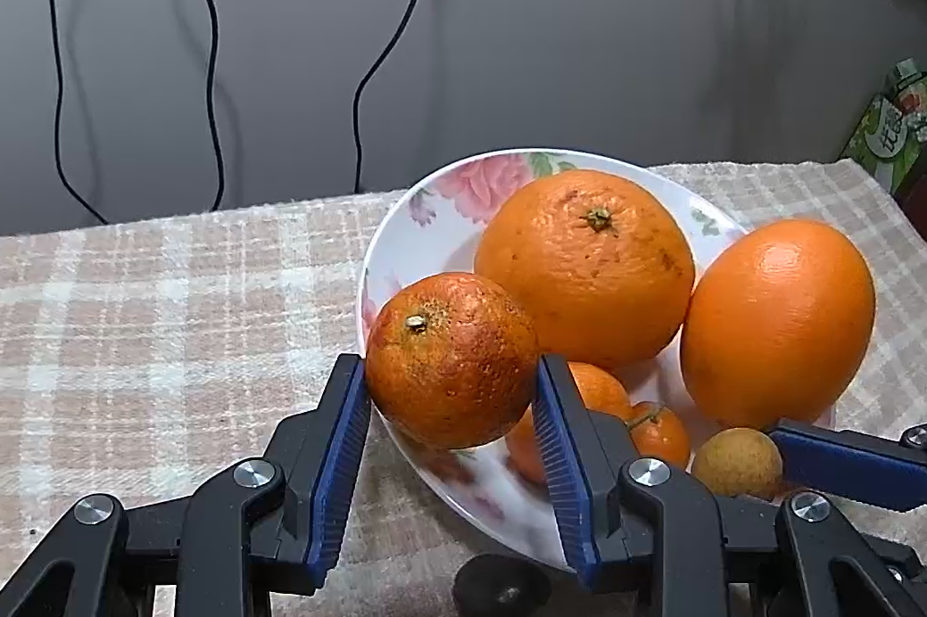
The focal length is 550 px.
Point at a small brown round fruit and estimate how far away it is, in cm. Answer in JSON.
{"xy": [454, 354], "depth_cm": 10.4}
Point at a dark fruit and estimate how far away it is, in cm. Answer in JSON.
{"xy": [499, 592], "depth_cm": 11.8}
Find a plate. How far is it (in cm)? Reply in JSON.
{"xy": [429, 234], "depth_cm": 19.6}
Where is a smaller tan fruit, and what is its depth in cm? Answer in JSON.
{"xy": [737, 459], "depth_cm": 11.3}
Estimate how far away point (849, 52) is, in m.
0.55
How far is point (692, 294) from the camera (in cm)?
16.6
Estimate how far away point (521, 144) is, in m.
0.50
